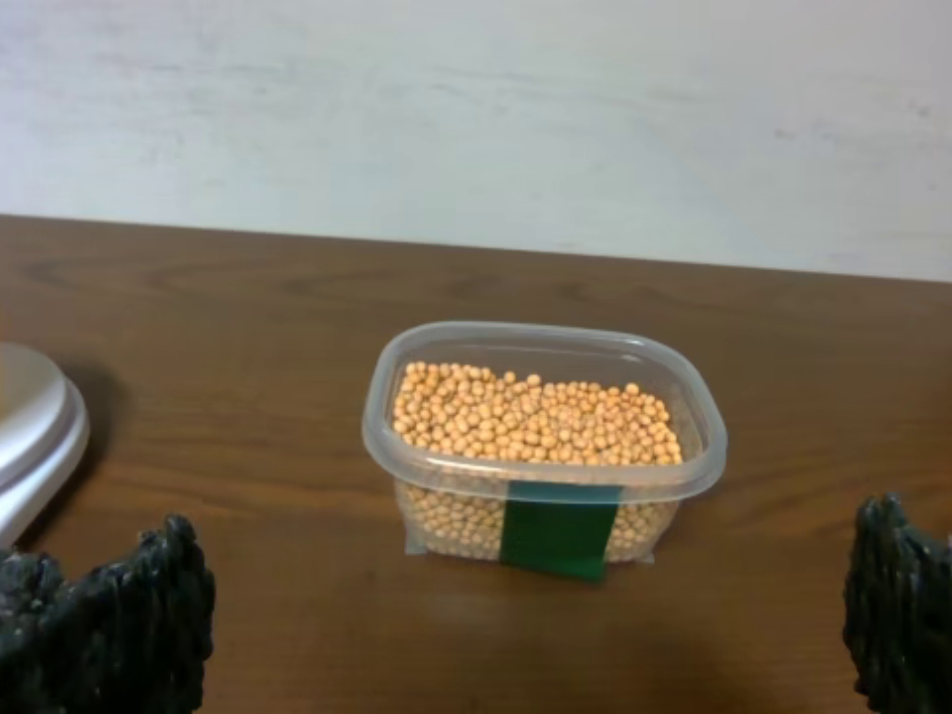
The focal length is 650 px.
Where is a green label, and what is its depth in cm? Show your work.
Pixel: (556, 534)
Endpoints: (504, 516), (609, 534)
Size in the image = sqrt((609 - 504)^2 + (534 - 516)^2) = 107 px
Actual size ≈ 4.7 cm
Distance from the camera = focal length * actual size / size in the image = 650 * 4.7 / 107 = 28.6 cm
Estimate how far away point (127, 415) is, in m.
0.368
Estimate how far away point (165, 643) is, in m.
0.087
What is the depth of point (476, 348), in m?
0.342
